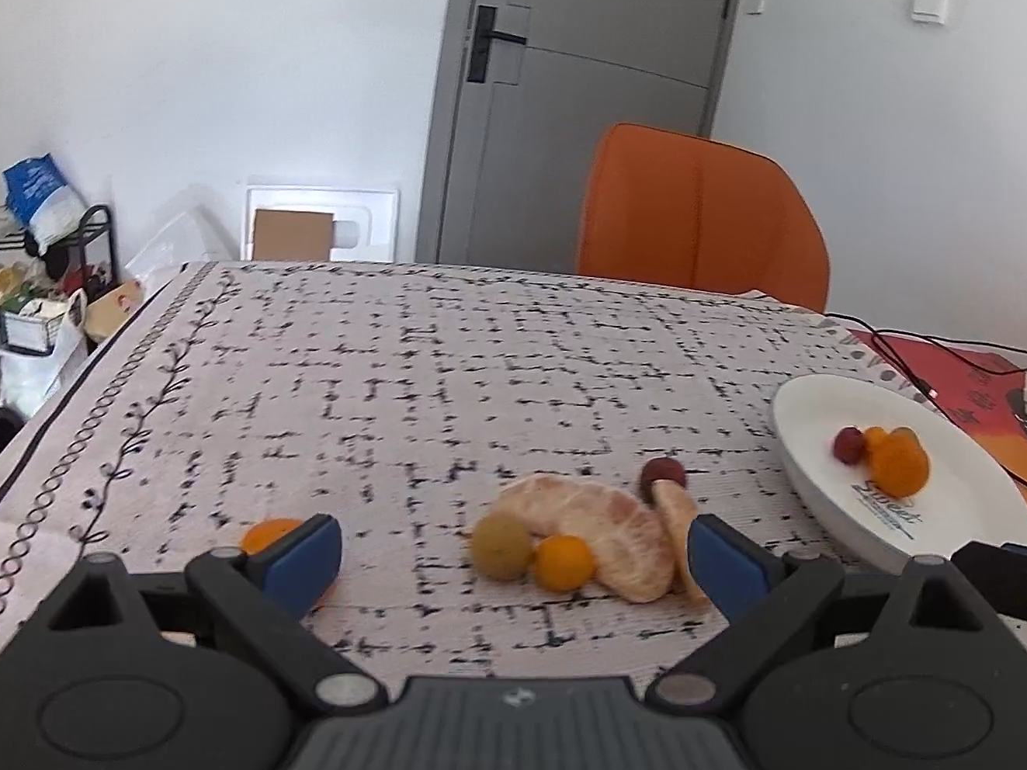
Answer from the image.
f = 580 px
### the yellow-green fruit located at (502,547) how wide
~2.6 cm

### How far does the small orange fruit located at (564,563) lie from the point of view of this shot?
~22.5 cm

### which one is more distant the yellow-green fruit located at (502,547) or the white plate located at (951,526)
the white plate

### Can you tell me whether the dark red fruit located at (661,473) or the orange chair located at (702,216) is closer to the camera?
the dark red fruit

